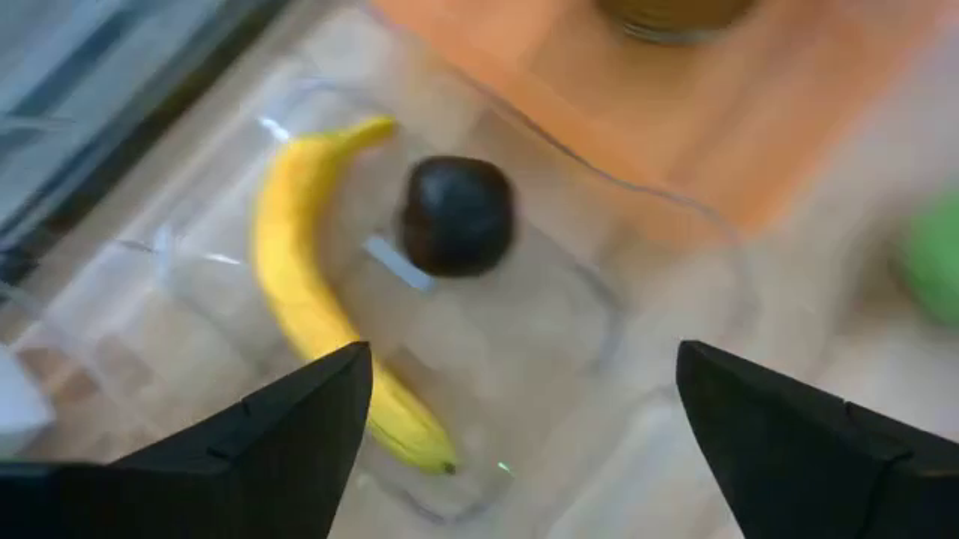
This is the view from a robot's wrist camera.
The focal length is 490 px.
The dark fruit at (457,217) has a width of 5.0 centimeters.
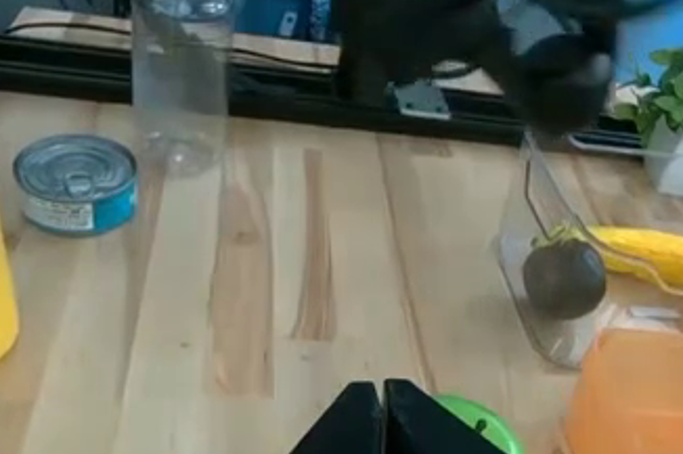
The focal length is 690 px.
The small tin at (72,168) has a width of 7.7 centimeters.
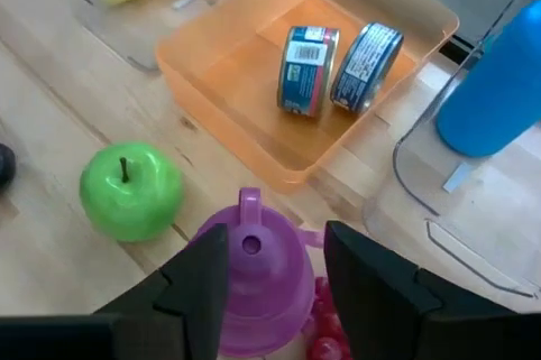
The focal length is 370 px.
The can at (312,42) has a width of 4.2 centimeters.
